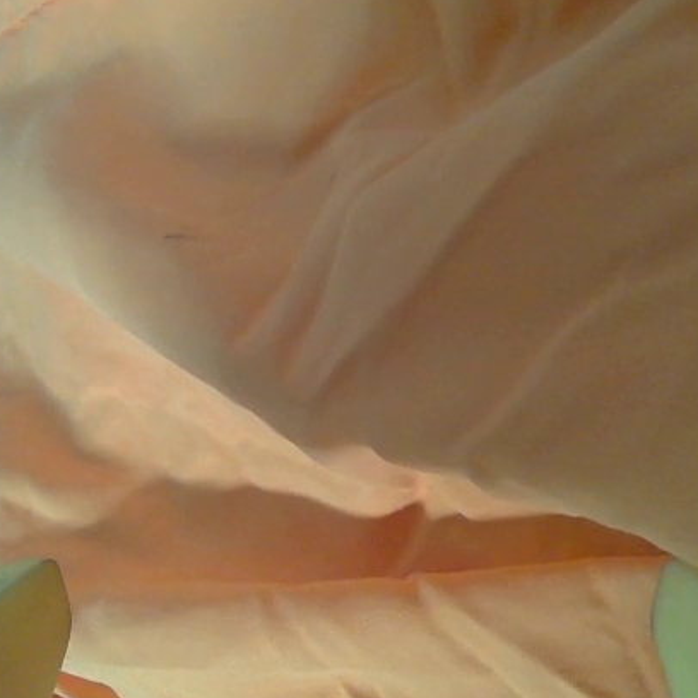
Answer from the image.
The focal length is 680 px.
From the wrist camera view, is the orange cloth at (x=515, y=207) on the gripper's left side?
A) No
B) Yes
A)

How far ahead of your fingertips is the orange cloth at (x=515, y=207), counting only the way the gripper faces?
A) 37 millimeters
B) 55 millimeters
A)

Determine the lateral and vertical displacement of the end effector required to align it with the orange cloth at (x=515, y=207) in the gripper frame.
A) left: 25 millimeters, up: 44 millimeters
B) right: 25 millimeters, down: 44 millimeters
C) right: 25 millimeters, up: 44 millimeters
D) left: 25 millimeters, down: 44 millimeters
C)

